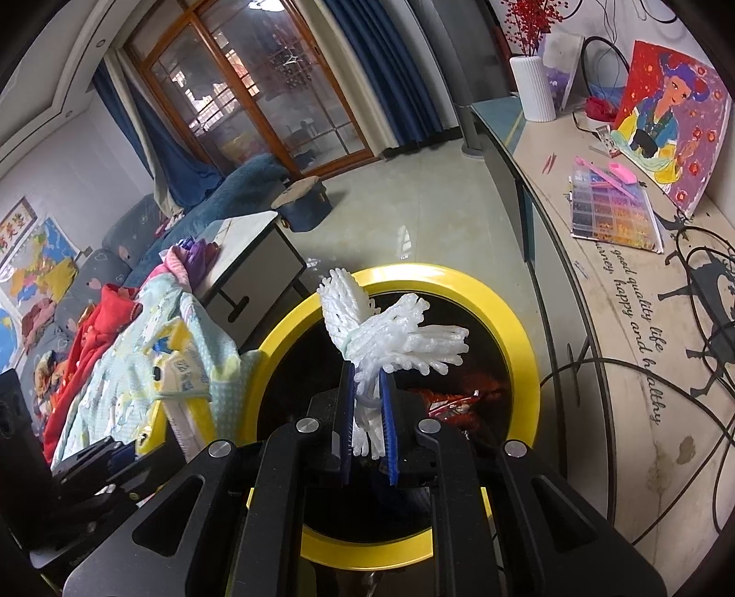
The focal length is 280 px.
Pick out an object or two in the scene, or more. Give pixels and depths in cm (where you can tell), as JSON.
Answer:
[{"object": "low cabinet", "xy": [611, 294]}, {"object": "small table", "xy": [257, 248], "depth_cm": 86.9}, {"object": "bead box", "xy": [611, 207]}, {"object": "white foam net", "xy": [395, 335]}]

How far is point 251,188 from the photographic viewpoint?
1830 millimetres

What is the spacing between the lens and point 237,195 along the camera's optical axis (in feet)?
5.575

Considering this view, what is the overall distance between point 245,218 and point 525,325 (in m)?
1.052

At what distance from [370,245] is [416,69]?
4.045 ft

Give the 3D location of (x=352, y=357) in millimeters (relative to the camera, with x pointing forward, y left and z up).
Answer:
(129, 6, -26)

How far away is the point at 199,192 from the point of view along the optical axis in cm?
206.9

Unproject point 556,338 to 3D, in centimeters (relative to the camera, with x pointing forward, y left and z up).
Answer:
(44.2, -36.3, -7.0)

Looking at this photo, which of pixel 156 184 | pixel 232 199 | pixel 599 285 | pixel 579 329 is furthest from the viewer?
pixel 156 184

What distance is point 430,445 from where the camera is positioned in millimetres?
71

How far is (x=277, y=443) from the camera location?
6.8cm

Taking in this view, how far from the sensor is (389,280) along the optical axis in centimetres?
27.4

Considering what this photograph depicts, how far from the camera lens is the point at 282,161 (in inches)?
87.31

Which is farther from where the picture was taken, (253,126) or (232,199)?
(253,126)

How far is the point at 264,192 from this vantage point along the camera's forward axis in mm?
1964

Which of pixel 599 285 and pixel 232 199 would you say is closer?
pixel 599 285

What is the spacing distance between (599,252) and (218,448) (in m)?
0.399

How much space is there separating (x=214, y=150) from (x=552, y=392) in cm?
308.9
